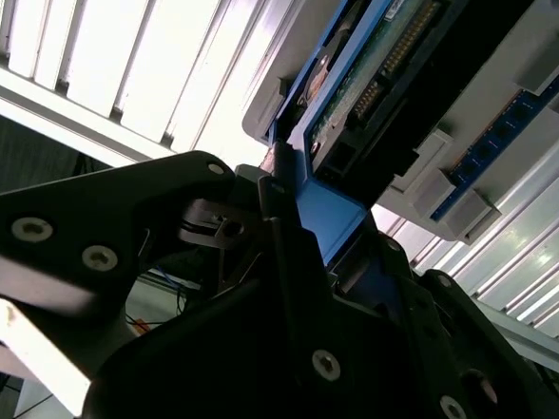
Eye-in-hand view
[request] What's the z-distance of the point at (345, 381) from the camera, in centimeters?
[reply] 6.3 centimeters.
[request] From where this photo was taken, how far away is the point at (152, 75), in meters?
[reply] 0.259 meters.
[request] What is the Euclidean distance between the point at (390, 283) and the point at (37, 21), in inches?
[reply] 10.8 inches.
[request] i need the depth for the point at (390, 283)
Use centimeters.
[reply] 10.0 centimeters.
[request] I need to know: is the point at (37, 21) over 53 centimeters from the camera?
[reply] No.
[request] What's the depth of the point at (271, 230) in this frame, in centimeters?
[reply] 9.2 centimeters.
